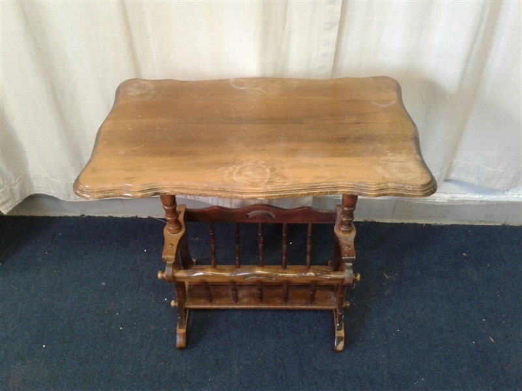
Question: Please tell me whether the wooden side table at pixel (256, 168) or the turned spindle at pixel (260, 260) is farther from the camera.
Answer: the turned spindle

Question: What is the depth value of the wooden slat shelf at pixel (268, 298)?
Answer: approx. 1.28 m

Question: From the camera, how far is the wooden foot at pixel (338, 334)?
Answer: approx. 1.24 m

